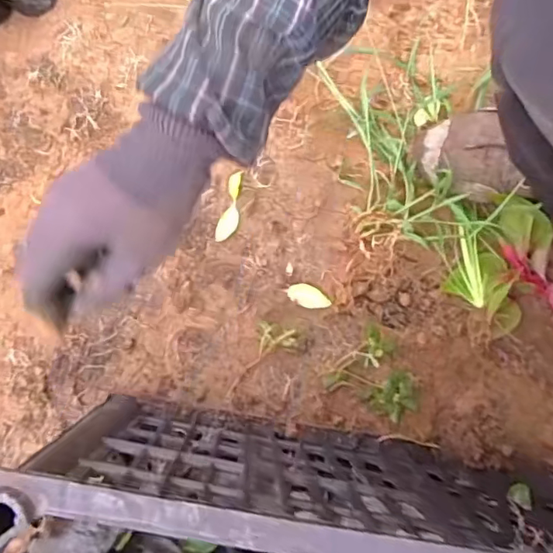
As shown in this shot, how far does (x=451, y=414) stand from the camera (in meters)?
0.569

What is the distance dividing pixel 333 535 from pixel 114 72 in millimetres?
531

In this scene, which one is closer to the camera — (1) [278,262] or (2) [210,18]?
(2) [210,18]

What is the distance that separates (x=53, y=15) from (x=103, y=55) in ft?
0.279

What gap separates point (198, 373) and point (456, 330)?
27.7cm

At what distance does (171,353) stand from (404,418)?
24.7 centimetres

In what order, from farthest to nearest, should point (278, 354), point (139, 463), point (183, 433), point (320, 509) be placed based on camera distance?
point (278, 354) > point (183, 433) > point (139, 463) > point (320, 509)

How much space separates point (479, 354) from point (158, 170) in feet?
1.412

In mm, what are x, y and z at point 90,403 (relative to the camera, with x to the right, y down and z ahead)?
(-195, 127, 551)

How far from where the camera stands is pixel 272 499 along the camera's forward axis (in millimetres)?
372

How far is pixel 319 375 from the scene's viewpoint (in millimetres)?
568

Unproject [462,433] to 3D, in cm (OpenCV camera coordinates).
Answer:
(18.6, 15.0, 56.8)

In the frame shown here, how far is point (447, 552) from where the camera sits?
301mm

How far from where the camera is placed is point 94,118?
1.883 feet

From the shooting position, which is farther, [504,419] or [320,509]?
[504,419]

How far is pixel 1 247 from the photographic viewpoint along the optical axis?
550mm

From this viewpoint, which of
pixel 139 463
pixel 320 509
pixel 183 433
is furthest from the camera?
pixel 183 433

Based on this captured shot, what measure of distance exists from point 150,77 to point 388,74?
1.342 feet

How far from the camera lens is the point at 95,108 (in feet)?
1.888

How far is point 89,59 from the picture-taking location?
58.2cm

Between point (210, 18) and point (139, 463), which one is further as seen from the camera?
point (139, 463)

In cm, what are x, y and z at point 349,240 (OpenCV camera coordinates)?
(7.9, -4.4, 57.2)

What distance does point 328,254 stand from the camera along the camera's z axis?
1.898 feet
